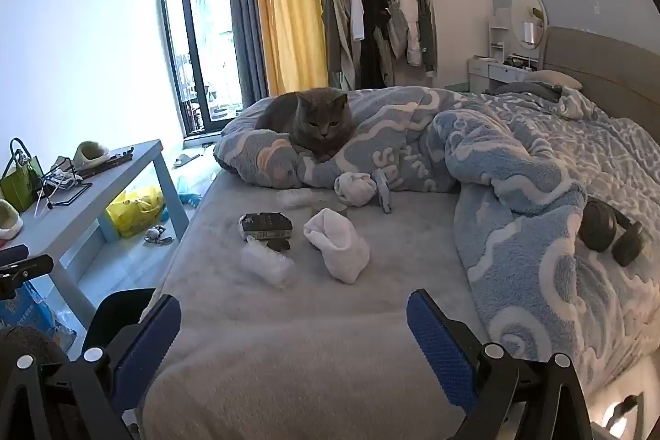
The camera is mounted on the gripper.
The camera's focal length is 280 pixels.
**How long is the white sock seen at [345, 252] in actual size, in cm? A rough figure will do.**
9

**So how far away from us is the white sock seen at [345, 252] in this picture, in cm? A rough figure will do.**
30

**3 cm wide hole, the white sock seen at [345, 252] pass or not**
nope

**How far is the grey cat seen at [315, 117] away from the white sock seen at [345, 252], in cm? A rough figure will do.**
29

